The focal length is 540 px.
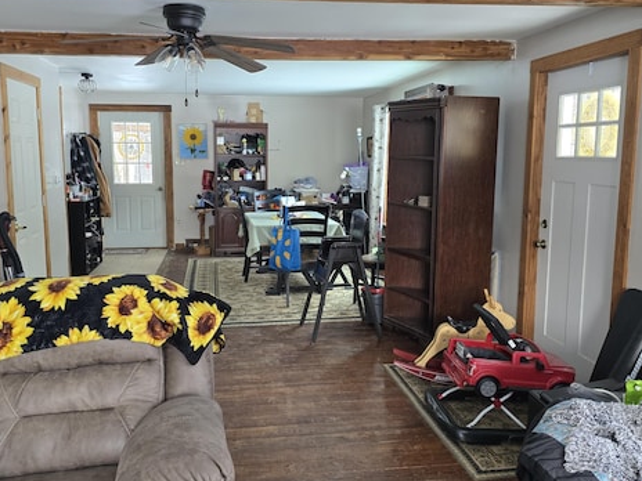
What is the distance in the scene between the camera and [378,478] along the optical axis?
2.43 meters

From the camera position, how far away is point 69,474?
5.69ft

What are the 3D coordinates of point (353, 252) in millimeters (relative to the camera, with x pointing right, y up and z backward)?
(247, -89, -4185)

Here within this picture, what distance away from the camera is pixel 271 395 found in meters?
3.21

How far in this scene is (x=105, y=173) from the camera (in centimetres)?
763

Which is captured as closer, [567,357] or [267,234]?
[567,357]

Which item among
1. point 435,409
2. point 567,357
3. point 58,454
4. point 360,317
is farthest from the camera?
point 360,317

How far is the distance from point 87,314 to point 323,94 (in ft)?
20.2

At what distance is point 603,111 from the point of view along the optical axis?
3189 mm

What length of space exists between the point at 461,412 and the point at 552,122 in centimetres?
199

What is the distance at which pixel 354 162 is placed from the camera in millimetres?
8120

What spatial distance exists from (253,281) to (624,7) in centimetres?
425

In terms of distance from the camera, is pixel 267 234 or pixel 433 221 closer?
pixel 433 221

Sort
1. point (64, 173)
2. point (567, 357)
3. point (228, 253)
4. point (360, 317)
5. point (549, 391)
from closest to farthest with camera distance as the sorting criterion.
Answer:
point (549, 391) → point (567, 357) → point (360, 317) → point (64, 173) → point (228, 253)

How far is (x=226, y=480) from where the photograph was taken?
4.98ft

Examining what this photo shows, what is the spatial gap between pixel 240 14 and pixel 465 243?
2195mm

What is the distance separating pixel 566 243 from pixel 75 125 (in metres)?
5.94

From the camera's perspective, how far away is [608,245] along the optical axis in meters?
3.14

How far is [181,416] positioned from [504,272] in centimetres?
309

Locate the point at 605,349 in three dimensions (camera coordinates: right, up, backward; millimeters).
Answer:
(1485, -567, -2911)

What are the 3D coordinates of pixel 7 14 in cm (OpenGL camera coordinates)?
(-188, 136, -314)

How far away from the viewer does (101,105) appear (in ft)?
24.3

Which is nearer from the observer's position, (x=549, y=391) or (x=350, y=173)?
(x=549, y=391)
